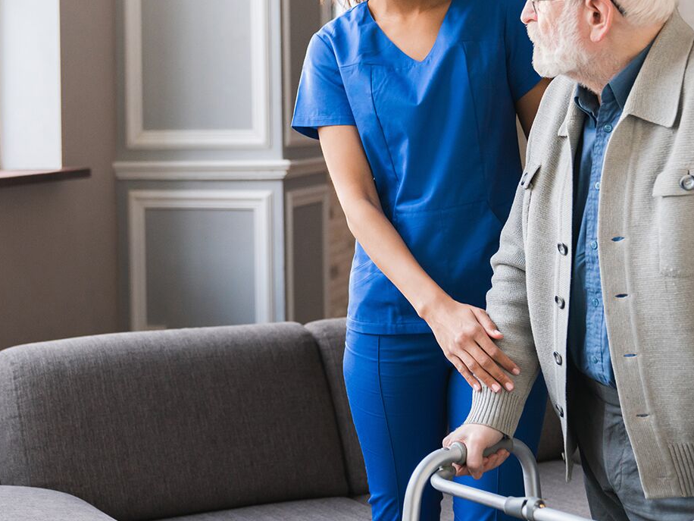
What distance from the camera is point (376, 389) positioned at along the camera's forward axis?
1746 mm

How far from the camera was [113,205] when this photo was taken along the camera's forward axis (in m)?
3.60

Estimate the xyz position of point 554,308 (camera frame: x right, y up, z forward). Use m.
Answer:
(0.26, -0.06, 1.41)

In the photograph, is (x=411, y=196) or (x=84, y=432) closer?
(x=411, y=196)

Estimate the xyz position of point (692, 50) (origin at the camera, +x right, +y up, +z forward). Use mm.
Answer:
(396, 241, 1295)

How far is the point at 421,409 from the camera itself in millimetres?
1730

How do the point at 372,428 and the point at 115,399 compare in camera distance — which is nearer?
the point at 372,428

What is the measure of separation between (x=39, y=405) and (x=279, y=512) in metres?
0.57

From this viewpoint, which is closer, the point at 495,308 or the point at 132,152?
the point at 495,308

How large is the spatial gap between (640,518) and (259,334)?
1369 millimetres

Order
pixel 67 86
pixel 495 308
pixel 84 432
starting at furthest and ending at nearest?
pixel 67 86
pixel 84 432
pixel 495 308

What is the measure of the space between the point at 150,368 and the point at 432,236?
97cm

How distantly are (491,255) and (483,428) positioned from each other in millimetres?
342

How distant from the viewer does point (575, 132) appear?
4.63 feet

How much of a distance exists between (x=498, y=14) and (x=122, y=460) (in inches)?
49.0

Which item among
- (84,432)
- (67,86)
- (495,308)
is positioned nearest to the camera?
(495,308)

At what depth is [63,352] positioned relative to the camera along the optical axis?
239 cm

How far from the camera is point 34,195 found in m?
3.17

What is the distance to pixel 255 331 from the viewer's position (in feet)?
8.67

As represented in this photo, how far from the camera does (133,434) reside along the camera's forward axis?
239 centimetres

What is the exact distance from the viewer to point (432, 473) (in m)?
1.38

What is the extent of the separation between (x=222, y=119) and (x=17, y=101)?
2.12 ft

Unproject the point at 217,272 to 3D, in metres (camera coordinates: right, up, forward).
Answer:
(-0.42, -0.04, 3.58)
